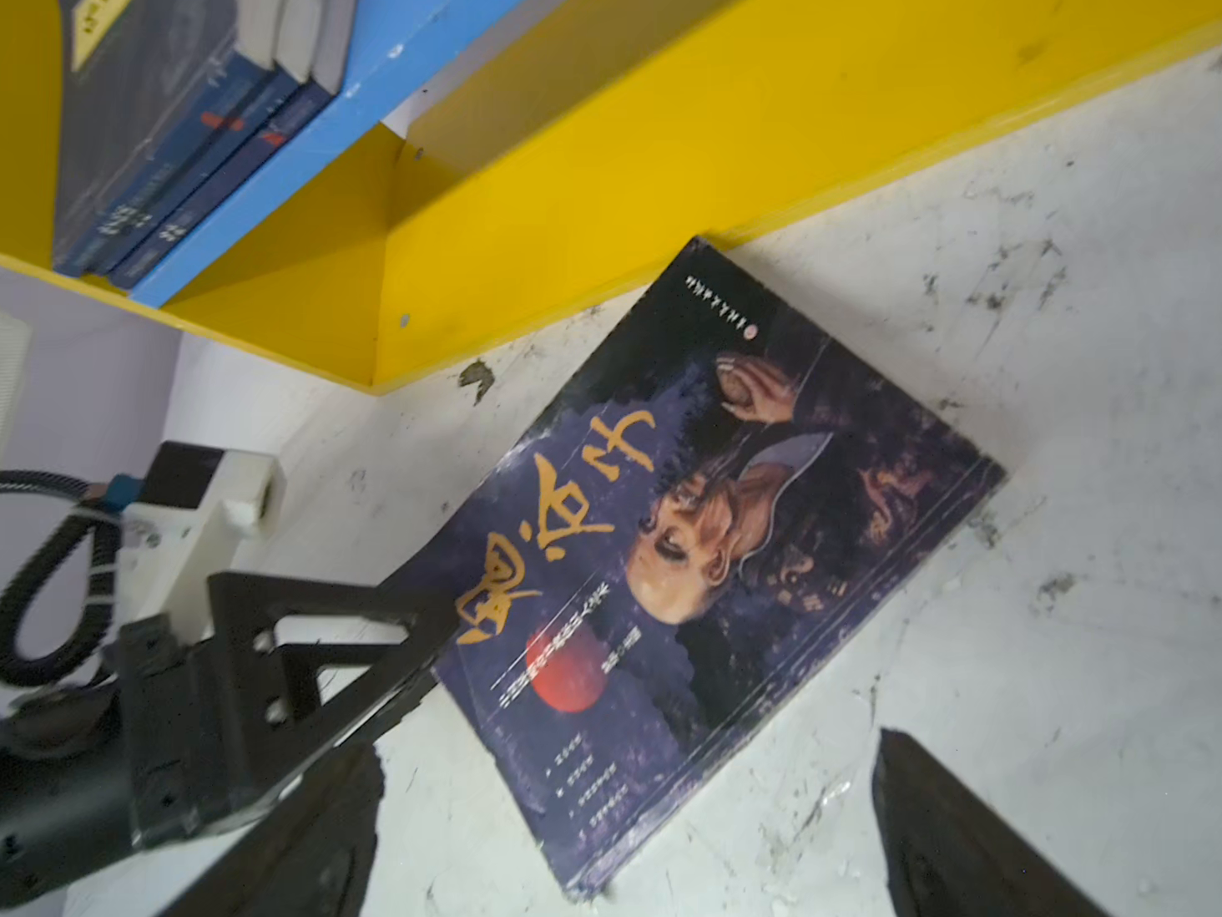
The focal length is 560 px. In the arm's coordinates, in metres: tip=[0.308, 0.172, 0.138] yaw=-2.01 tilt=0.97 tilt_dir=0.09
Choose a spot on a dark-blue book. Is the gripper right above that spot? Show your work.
Dark-blue book: at (168, 25)
Going straight down, the gripper lands at: (832, 703)
Error right in the image ≈ -0.143 m
Error up in the image ≈ 0.208 m
Image right, in the arm's axes = (cos(yaw), sin(yaw)) = (cos(-2.01), sin(-2.01)) = (-0.425, -0.905)
Image up, in the arm's axes = (-sin(yaw), cos(yaw)) = (0.905, -0.425)
Move = error right × image right + error up × image up = -0.143 × (-0.425, -0.905) + 0.208 × (0.905, -0.425) = (0.249, 0.041) m
New position = tip + move = (0.308, 0.172) + (0.249, 0.041) = (0.557, 0.213) m
Distance to move = √(0.249² + 0.041²) = 0.252 m
Lined up (within 0.02 m)? 0.252 ≥ 0.02, so no
